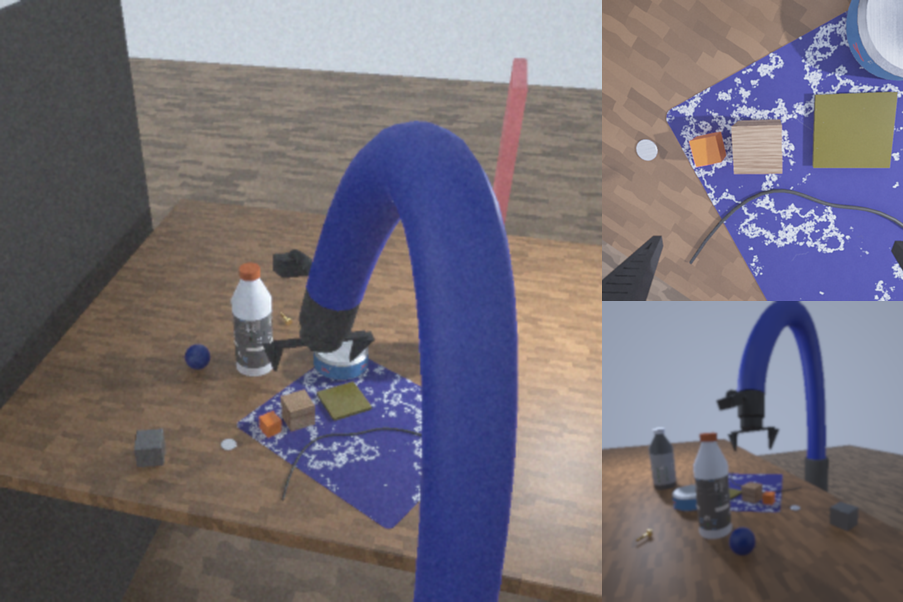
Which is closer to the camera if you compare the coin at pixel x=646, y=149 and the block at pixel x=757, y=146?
The block
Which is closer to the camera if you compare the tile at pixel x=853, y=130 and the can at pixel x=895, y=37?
The can
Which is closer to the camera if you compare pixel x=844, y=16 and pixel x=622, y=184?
Pixel x=844, y=16
